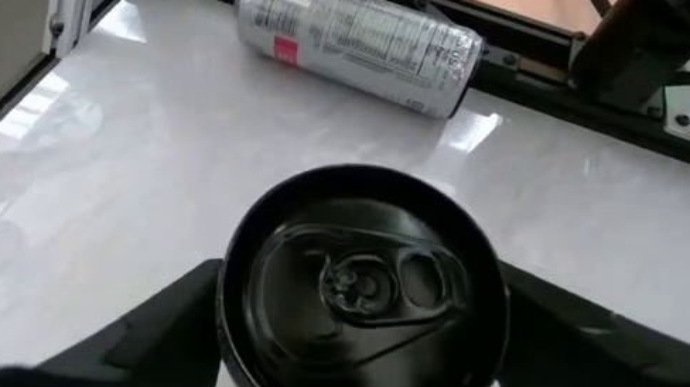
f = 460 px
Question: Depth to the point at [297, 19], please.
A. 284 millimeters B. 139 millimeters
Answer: A

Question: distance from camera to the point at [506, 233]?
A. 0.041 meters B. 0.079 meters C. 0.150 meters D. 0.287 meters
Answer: D

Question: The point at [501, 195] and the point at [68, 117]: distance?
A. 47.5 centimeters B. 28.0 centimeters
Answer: B

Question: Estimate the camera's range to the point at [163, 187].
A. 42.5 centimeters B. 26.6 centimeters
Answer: B

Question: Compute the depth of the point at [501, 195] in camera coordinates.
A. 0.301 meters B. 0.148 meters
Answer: A

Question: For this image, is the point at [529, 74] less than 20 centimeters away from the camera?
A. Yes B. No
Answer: B

